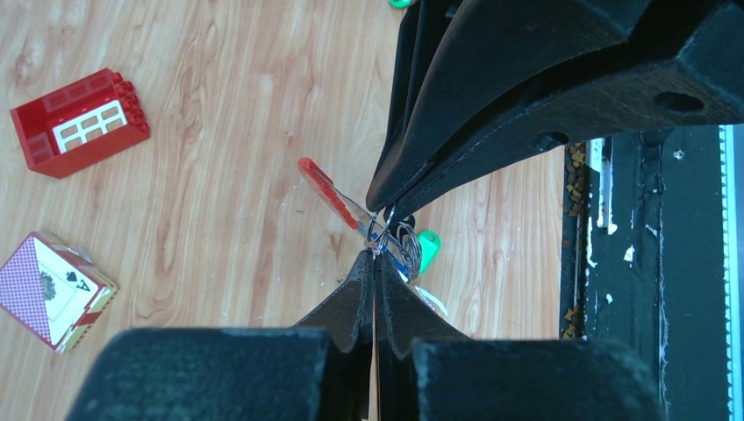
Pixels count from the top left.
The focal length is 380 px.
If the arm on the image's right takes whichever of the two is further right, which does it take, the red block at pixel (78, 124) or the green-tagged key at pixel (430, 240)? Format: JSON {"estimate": "the green-tagged key"}
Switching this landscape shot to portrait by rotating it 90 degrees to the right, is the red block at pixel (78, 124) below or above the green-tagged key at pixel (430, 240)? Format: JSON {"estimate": "above"}
